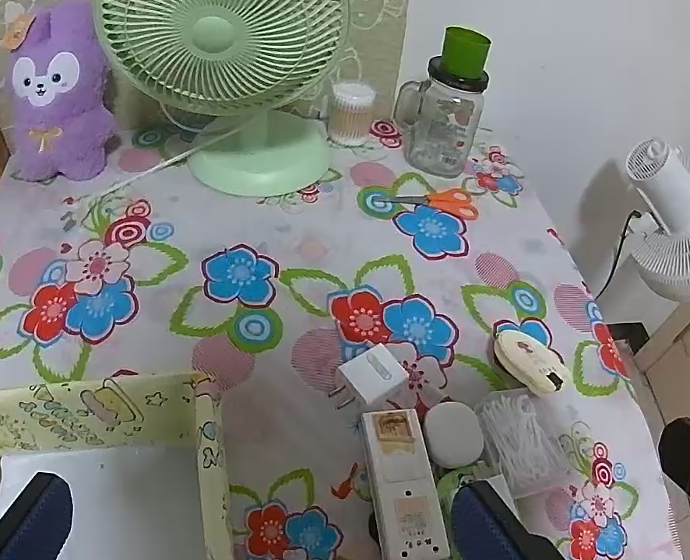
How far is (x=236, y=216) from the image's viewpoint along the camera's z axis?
0.506m

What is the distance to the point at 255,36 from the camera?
13.81 inches

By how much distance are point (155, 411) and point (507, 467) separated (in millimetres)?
264

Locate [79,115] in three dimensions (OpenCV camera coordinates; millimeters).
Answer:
(-299, -205, 477)

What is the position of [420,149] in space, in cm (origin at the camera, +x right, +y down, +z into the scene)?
(9.8, -16.4, 58.5)

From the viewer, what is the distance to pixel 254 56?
1.202 feet

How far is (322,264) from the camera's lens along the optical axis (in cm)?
47.6

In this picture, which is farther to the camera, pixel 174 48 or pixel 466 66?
pixel 466 66

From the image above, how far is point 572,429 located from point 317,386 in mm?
241

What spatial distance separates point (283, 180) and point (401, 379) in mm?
278

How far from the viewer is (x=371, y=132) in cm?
65.6

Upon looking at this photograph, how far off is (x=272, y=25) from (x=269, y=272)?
232 mm

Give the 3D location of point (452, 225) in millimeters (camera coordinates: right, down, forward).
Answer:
(126, -65, 546)

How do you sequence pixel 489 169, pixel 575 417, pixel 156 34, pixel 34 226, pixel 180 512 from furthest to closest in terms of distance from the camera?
pixel 489 169 → pixel 34 226 → pixel 575 417 → pixel 156 34 → pixel 180 512

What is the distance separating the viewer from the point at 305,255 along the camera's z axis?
481mm

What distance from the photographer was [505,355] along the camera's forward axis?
40.1 cm

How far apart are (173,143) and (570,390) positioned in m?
0.552

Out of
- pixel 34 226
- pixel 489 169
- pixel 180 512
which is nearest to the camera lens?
pixel 180 512

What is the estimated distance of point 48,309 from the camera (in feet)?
1.306

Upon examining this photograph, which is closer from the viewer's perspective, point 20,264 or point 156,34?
point 156,34

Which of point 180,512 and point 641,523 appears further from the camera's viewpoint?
point 641,523

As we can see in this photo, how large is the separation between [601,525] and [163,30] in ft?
1.811

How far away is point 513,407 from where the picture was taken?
1.247 ft
